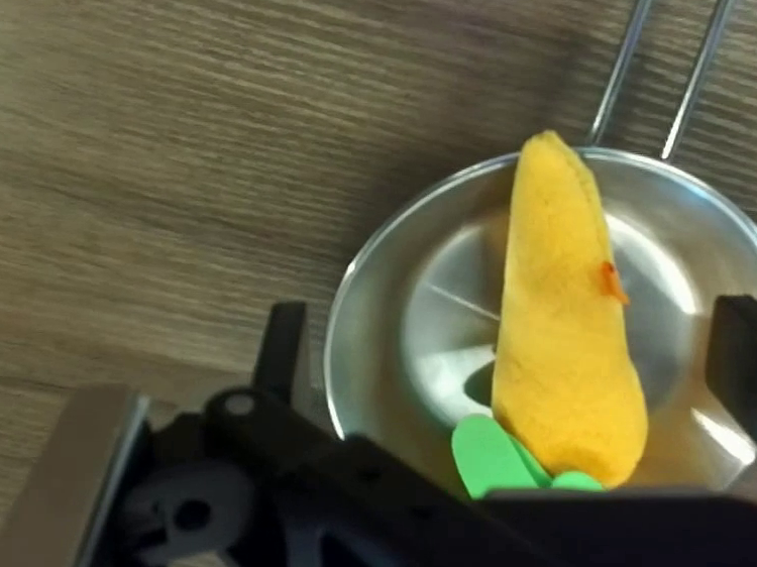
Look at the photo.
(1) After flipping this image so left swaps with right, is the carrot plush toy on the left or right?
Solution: left
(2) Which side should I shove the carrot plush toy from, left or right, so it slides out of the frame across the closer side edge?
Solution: left
